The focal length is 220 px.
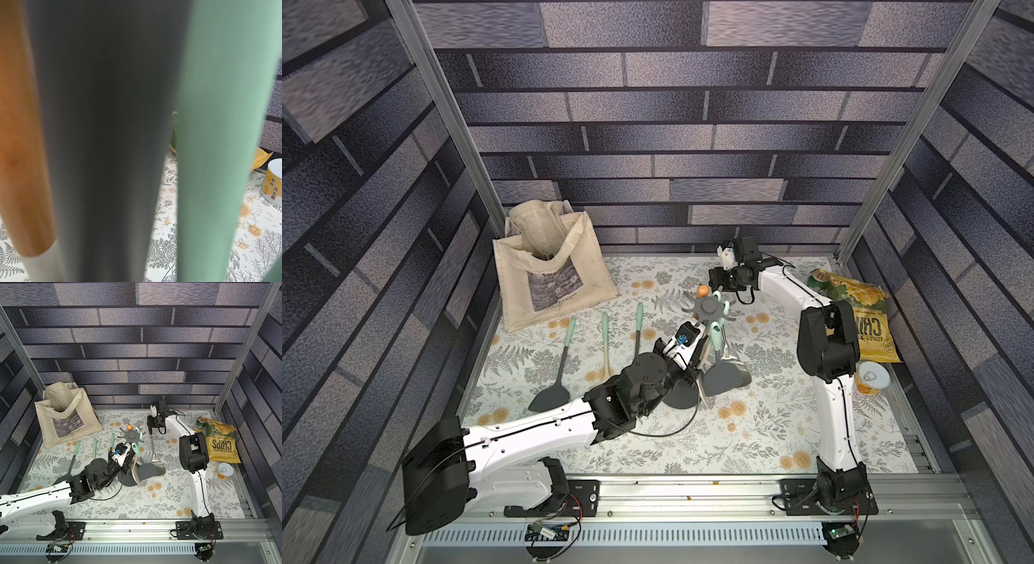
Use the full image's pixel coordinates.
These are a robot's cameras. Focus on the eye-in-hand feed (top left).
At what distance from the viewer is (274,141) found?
637 mm

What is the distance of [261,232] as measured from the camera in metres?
0.452

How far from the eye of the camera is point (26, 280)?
0.347 metres

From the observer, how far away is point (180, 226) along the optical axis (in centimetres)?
6.6

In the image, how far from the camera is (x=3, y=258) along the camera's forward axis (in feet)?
1.239

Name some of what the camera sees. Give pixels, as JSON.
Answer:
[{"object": "mint handle", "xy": [226, 108]}, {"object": "rack pole", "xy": [101, 126]}]

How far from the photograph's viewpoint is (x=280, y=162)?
518mm

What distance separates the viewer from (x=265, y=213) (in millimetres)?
490

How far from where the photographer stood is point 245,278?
0.376 meters
